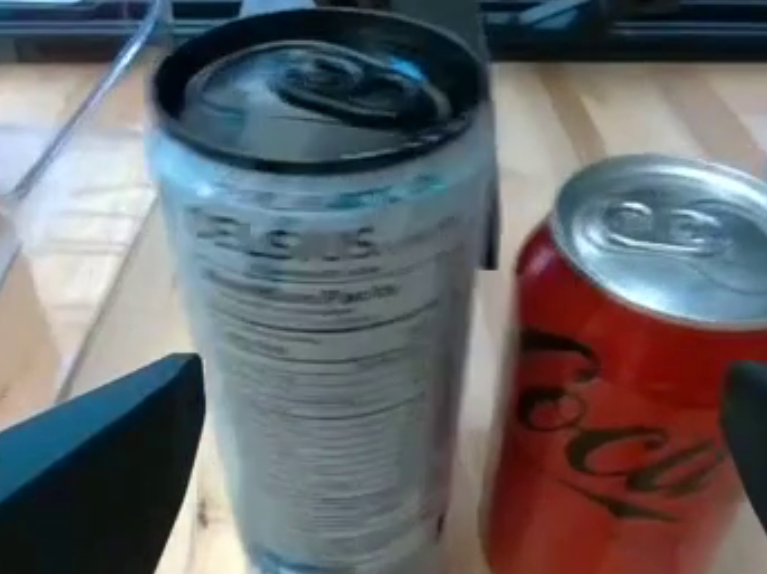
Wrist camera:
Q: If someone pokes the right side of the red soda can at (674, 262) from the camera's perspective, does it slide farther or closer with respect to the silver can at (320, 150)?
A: closer
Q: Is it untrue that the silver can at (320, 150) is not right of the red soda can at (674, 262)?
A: no
